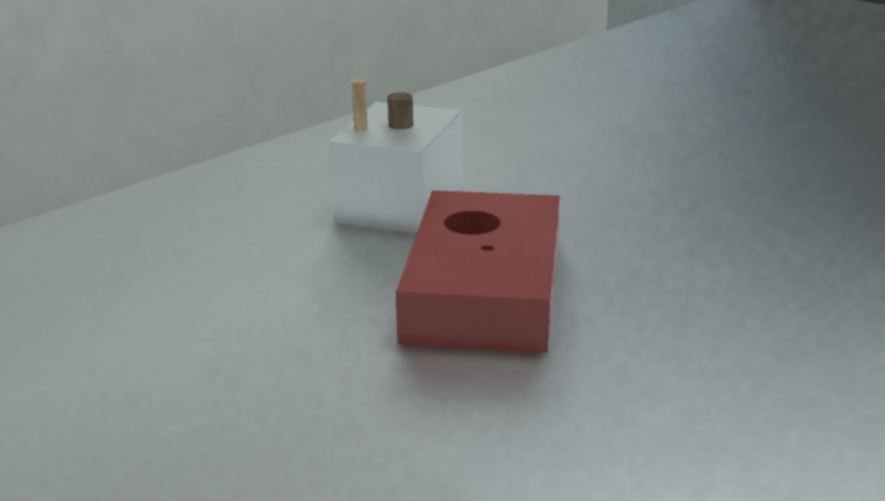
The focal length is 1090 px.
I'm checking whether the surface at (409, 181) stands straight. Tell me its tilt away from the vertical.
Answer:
0 deg
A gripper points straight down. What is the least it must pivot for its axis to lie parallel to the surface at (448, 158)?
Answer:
0 deg
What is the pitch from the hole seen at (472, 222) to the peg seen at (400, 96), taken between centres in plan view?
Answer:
0.11 m
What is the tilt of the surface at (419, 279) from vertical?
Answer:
90 deg
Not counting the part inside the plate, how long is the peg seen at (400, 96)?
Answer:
0.02 m
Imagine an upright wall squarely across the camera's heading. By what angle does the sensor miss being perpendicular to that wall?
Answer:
63 deg
